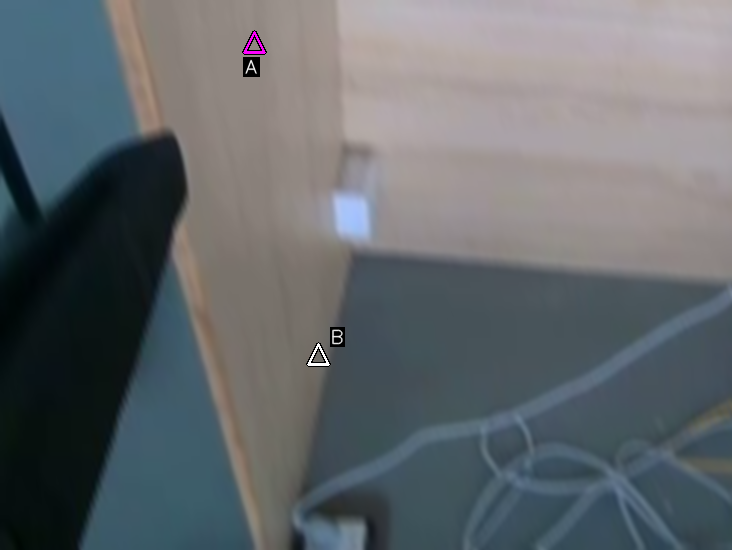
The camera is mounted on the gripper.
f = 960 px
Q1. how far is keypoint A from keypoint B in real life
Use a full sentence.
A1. In the real scene, keypoint B and keypoint A are separated by 21.7in, point to point.

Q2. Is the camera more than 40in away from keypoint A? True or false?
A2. false

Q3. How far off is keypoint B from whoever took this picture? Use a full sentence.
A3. The distance between the lens and keypoint B is 46.6in.

